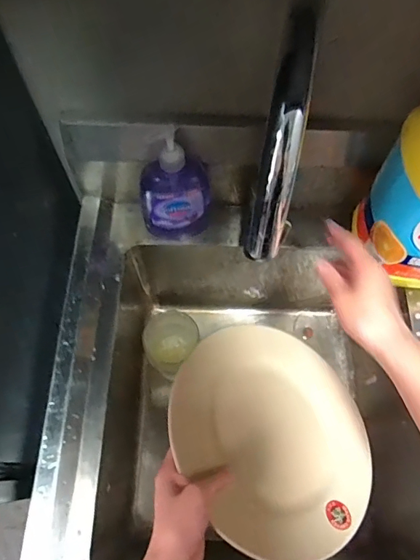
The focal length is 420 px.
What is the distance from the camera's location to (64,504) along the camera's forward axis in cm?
48.8

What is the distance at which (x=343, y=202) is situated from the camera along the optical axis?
0.642 meters

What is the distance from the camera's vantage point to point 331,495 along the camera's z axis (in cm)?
47.5

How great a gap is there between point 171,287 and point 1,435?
1.381 ft

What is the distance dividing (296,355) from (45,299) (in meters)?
0.334

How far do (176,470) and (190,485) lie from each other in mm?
24

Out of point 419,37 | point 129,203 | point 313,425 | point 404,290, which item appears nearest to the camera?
point 419,37

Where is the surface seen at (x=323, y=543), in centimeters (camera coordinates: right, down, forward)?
(11.9, 27.5, 44.0)

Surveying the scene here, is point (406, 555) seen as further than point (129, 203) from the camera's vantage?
No

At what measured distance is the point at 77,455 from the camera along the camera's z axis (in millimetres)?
512

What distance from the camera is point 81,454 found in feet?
1.689

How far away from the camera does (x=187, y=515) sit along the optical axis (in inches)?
14.78

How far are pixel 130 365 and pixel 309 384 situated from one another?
0.310 meters

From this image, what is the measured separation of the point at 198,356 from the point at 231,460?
0.120 m

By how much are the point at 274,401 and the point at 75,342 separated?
27.0 centimetres

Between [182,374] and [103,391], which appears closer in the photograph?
[182,374]

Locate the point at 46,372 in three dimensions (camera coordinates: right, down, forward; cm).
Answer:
(-20.8, 11.6, 53.3)

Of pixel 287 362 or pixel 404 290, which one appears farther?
pixel 404 290

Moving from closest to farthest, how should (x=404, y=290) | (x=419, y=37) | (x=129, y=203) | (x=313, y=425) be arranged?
(x=419, y=37) < (x=313, y=425) < (x=404, y=290) < (x=129, y=203)

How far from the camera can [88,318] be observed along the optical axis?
0.577 meters

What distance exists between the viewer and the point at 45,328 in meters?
0.540

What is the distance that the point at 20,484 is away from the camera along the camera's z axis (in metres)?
0.488

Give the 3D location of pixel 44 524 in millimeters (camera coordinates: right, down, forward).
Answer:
(-187, 276, 474)
